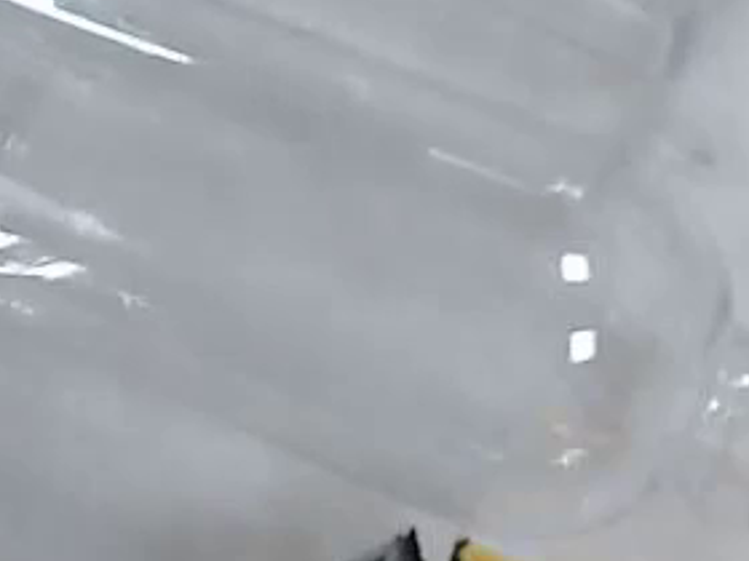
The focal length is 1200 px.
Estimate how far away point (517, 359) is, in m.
0.143
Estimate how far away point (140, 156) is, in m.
0.152
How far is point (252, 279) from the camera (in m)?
0.148
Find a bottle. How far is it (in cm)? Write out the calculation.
Position in the image: (226, 209)
Edge pixels: (234, 423), (384, 69)
Apparent span = √((384 − 234)² + (423 − 69)²) = 384 px
Real span ≈ 4.7 cm
Depth = focal length × real span ÷ apparent span = 1200 × 4.7 ÷ 384 = 14.7 cm
